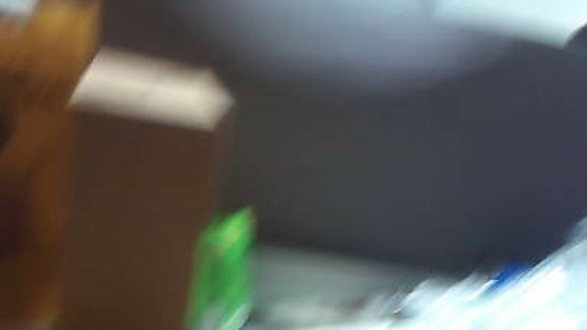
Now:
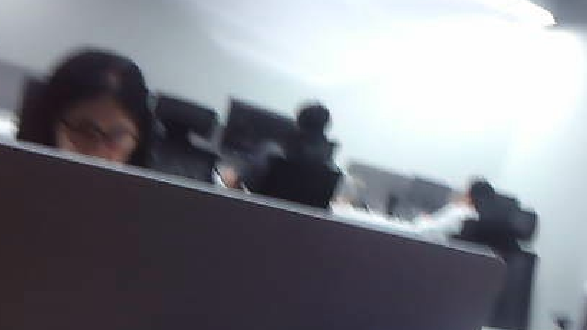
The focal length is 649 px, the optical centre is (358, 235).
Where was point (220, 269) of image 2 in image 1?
[529, 126]
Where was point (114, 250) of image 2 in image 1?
[424, 104]
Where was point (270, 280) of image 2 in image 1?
[583, 140]
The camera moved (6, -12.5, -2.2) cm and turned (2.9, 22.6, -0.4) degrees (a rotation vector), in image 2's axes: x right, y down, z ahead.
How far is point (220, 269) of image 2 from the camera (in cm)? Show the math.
Match in image 1: (529, 126)
Lens distortion: small
Without the rotation = (529, 126) rotated by (-2.9, -22.6, 0.4) degrees = (269, 162)
Disparity in y = 162 - 269 = -107 px
Pixels from centre = 162 - 235 = -73 px
Depth = (focal length × move down - pixels from centre × move ahead) / disparity = (649 × (-12.5) - (-73) × (-2.2)) / (-107) = (-8112.5 - 160.6) / (-107) = -8273.1 / (-107) = 77.3 cm
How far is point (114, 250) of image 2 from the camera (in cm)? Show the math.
Match in image 1: (424, 104)
Lens distortion: small
Without the rotation = (424, 104) rotated by (-2.9, -22.6, 0.4) degrees = (164, 133)
Disparity in y = 133 - 250 = -117 px
Pixels from centre = 133 - 235 = -102 px
Depth = (focal length × move down - pixels from centre × move ahead) / disparity = (649 × (-12.5) - (-102) × (-2.2)) / (-117) = (-8112.5 - 224.4) / (-117) = -8336.9 / (-117) = 71.3 cm
